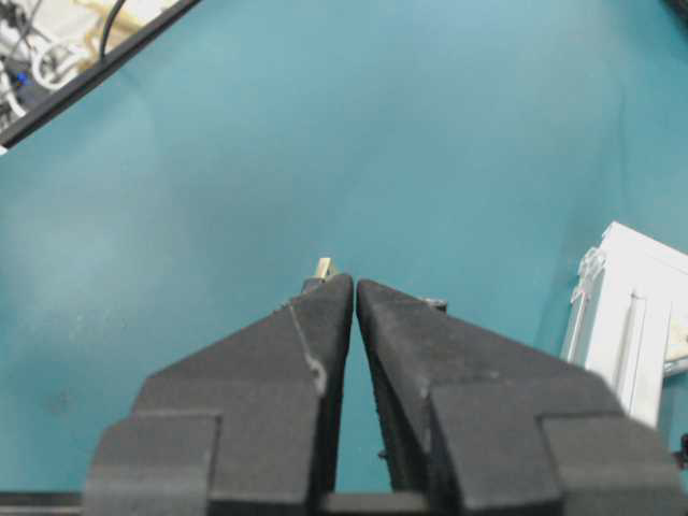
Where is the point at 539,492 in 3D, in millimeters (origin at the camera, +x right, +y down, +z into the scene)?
(19, 21, 66)

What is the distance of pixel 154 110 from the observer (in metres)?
0.330

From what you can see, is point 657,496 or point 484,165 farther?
point 484,165

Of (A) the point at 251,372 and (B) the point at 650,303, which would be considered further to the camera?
(B) the point at 650,303

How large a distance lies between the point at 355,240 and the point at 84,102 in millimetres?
141

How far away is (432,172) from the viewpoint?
1.139ft

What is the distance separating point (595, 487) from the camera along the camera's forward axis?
0.218 feet

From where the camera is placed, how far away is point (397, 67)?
40.1 cm

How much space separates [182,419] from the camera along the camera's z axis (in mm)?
73

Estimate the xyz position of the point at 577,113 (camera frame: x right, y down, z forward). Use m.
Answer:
(0.141, -0.091, 0.412)

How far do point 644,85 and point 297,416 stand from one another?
449 mm

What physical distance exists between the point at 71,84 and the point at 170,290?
0.413ft

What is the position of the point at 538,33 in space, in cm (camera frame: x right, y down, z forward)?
(13.2, -15.6, 46.5)

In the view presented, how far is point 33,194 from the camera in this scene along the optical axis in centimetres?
28.2

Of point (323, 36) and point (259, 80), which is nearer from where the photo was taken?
point (259, 80)

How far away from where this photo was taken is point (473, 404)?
0.077 meters

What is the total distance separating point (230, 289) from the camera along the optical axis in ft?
0.897

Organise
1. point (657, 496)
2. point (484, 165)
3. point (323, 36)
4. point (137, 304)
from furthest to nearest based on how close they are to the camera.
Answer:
1. point (323, 36)
2. point (484, 165)
3. point (137, 304)
4. point (657, 496)

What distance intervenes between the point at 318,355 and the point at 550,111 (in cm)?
35.5

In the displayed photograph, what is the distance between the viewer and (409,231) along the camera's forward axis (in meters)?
0.317

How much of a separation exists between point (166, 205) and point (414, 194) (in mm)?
116

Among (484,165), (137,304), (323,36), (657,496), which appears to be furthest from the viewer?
(323,36)
